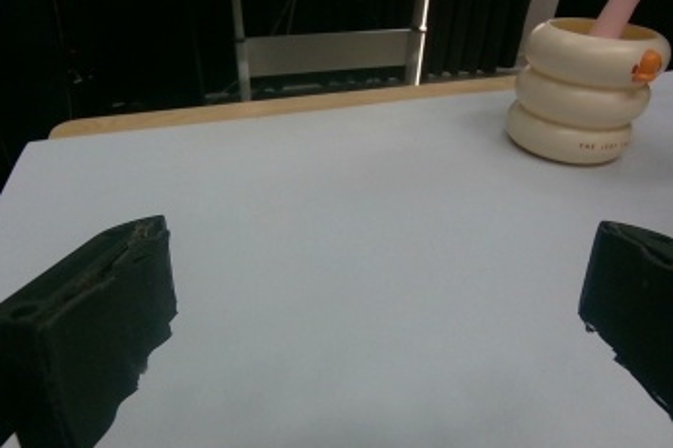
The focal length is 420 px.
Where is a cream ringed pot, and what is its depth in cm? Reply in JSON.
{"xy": [580, 88], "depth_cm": 31.8}
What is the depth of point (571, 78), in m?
0.316
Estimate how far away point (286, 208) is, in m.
0.289
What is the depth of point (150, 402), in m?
0.174
